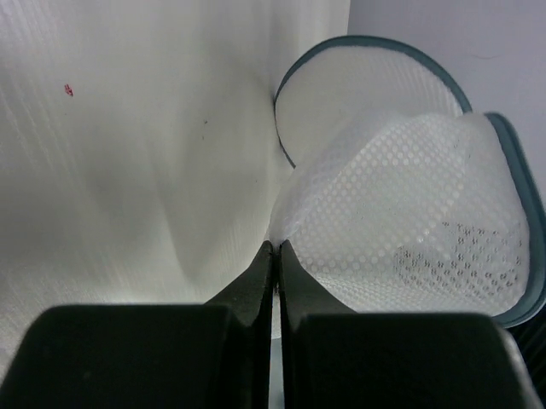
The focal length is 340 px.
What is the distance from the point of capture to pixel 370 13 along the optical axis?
1.933 ft

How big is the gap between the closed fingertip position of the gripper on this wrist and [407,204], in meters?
0.069

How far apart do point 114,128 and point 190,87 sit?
0.172ft

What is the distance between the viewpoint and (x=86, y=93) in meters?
0.105

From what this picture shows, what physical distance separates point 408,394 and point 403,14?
2.234ft

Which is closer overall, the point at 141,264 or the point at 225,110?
the point at 141,264

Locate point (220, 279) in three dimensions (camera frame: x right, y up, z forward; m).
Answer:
(-0.041, -0.053, 0.241)

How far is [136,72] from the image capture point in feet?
0.405

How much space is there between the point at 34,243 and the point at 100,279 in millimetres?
34

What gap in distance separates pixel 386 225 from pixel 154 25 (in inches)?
5.16

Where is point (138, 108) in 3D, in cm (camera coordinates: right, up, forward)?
(-5.4, 3.8, 12.9)

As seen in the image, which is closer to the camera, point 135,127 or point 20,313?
point 20,313

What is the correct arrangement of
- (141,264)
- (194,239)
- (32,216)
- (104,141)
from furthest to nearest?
(194,239) > (141,264) > (104,141) > (32,216)

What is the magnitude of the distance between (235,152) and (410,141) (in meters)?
0.110

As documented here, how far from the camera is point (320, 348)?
0.032 m

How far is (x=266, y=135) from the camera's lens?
0.909 ft

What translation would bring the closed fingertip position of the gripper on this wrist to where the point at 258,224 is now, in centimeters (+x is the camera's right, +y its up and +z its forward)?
(-1.6, 0.2, 15.6)

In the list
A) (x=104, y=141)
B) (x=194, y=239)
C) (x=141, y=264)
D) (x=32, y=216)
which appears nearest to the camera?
(x=32, y=216)

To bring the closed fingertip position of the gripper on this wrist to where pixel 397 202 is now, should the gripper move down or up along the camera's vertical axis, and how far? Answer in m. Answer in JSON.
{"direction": "up", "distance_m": 0.020}

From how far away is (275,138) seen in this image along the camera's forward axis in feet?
1.001

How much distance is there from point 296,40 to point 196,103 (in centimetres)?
18.1

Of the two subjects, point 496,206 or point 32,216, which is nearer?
point 32,216

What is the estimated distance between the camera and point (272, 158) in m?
0.305

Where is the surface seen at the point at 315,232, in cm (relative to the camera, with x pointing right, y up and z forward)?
(1.7, -1.2, 15.4)

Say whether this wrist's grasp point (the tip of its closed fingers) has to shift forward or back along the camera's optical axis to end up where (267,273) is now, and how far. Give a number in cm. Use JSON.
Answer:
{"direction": "back", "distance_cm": 4.6}

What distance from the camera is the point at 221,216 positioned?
222 mm

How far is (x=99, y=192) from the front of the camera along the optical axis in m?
0.117
